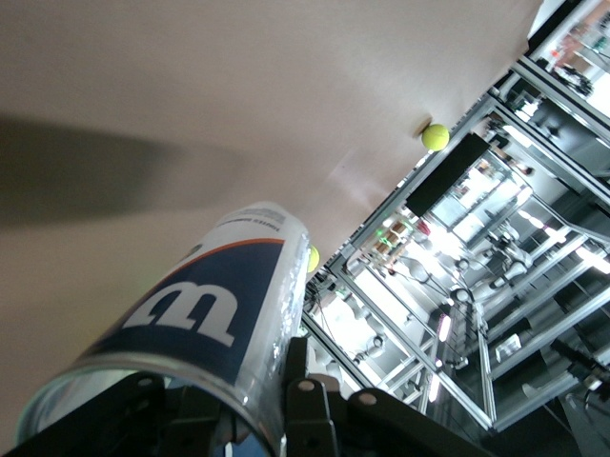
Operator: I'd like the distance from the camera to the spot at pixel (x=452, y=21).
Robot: approx. 50.3 centimetres
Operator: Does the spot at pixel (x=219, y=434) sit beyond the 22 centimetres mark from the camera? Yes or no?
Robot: no
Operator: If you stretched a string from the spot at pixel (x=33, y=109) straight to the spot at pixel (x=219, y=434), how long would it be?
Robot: approx. 17.8 centimetres
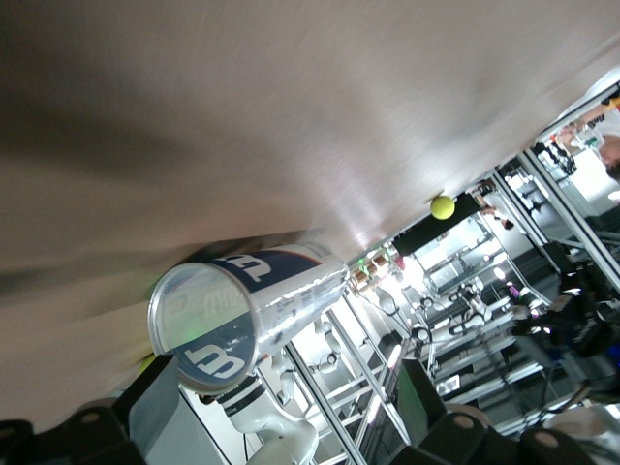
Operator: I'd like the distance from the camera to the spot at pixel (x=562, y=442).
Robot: approx. 9.5 centimetres
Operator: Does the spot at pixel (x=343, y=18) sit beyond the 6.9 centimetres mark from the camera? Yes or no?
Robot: yes
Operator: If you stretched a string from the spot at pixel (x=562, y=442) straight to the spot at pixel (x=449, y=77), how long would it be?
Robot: approx. 17.0 centimetres
